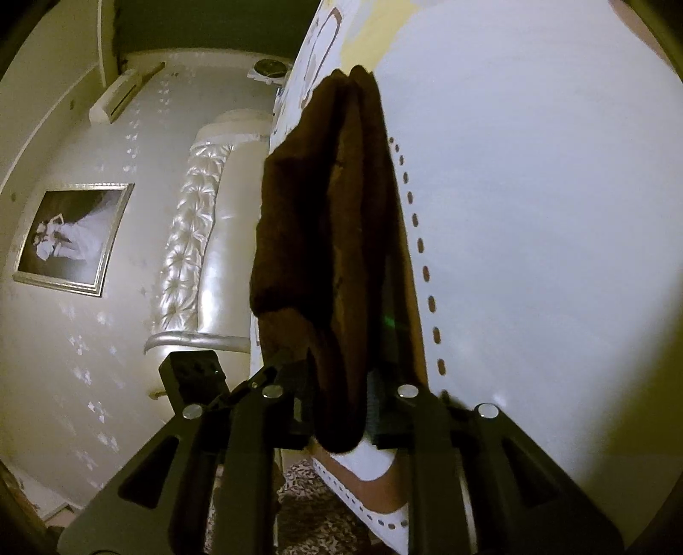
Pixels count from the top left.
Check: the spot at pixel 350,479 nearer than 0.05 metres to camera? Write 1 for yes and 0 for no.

0

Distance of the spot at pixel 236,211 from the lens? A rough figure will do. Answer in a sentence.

Seen from the camera, the spot at pixel 236,211 lies at a depth of 1.22 metres.

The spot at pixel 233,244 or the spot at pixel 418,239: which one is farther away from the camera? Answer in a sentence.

Between the spot at pixel 233,244 and the spot at pixel 418,239, the one lying at greater depth is the spot at pixel 233,244.

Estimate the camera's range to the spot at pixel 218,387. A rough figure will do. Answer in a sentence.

From where the picture was taken, the spot at pixel 218,387 is about 0.25 metres away.

